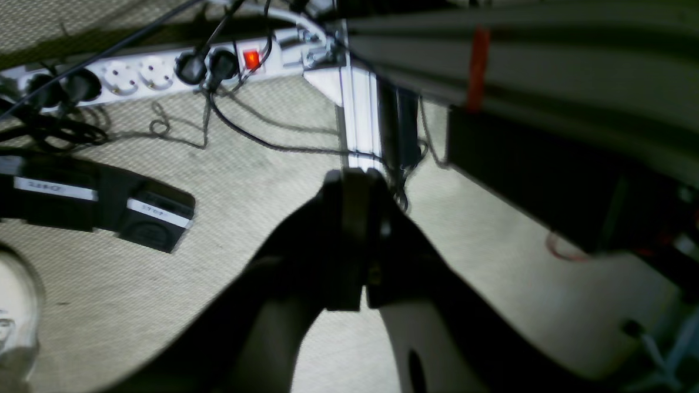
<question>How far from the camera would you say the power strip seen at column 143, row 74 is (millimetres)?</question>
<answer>Roughly 469 millimetres</answer>
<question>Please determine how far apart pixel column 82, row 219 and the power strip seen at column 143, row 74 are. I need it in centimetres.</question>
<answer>Roughly 27.4 centimetres</answer>
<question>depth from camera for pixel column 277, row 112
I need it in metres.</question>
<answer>Roughly 0.570 metres</answer>
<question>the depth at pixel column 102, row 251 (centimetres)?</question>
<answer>Roughly 59.7 centimetres</answer>
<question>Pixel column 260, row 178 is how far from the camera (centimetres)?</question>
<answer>Roughly 61.4 centimetres</answer>
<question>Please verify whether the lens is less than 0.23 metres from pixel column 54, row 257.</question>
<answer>No</answer>
